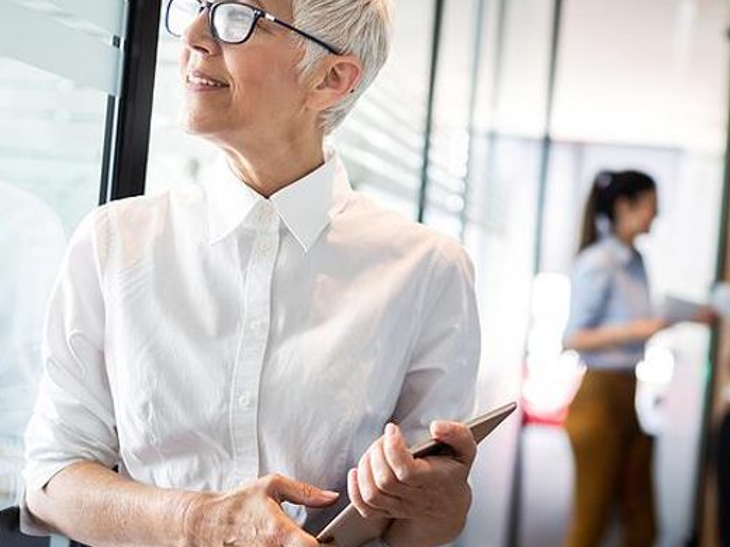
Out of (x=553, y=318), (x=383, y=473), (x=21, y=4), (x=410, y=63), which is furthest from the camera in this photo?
(x=553, y=318)

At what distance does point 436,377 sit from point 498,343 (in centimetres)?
376

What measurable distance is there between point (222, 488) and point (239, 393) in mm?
105

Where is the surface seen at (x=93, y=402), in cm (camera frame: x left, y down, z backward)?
(29, 14, -127)

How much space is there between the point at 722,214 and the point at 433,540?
15.8ft

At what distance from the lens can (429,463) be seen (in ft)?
3.71

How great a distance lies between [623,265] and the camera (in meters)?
4.25

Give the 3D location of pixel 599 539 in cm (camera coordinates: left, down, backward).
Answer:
(-88, 99, -422)

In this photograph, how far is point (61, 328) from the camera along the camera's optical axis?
1249mm

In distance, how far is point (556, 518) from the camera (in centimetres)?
610

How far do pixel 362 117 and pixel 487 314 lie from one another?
2175 mm

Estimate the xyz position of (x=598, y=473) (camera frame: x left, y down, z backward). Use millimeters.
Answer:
(-857, 734, -4148)

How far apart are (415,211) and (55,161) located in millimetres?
1870

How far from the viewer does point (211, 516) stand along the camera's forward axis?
1136 millimetres

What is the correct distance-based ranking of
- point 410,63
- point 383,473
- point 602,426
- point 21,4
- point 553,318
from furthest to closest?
point 553,318
point 602,426
point 410,63
point 21,4
point 383,473

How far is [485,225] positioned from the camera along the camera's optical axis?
4.81 metres

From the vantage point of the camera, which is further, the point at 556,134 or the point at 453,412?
the point at 556,134

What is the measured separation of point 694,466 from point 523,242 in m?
1.44

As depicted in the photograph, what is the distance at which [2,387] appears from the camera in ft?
4.62

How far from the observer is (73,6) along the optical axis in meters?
1.44

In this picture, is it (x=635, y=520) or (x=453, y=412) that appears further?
(x=635, y=520)

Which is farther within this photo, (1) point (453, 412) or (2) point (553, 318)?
(2) point (553, 318)

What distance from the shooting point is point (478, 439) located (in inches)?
47.6
